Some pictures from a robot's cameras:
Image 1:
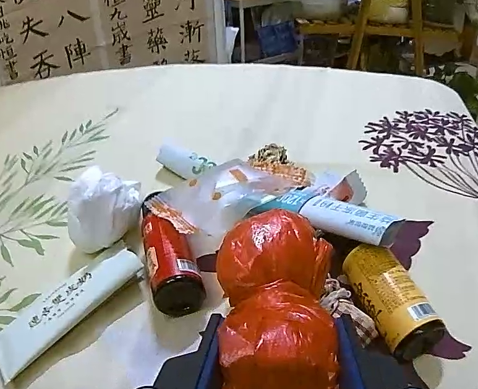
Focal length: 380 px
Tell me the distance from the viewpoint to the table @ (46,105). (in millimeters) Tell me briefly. Somewhere near 393 millimeters.
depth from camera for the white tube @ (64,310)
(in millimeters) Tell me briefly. Roughly 158 millimeters.
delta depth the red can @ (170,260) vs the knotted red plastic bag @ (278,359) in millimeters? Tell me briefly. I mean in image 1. About 65 millimeters further away.
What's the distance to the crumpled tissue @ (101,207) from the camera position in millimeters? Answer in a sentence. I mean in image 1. I'd say 184 millimeters.
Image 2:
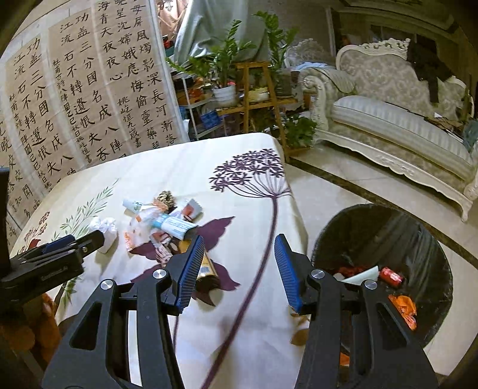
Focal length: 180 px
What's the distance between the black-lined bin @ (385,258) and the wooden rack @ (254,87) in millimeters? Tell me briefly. roughly 1171 millimeters
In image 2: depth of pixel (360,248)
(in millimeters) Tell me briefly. Somewhere near 297 millimeters.
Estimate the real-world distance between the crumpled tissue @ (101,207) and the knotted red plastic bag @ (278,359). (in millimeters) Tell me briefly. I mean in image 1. About 124 millimeters, straight-line.
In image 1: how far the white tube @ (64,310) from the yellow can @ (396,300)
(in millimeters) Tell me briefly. Roughly 144 millimeters in a straight line.
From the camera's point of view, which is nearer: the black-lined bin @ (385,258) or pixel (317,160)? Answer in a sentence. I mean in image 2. The nearer one is the black-lined bin @ (385,258).
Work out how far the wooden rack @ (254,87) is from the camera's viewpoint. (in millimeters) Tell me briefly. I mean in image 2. Roughly 1070 millimeters.
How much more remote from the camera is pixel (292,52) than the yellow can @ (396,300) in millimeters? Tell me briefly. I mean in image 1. Just about 1306 millimeters.
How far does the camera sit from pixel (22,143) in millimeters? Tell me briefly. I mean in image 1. Around 326 millimeters.
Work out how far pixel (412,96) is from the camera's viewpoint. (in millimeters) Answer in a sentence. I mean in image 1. It's roughly 325 millimeters from the lens.
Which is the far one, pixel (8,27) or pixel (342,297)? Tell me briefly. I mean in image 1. Pixel (8,27), I'd say.
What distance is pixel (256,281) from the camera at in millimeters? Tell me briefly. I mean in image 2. 145 millimeters.
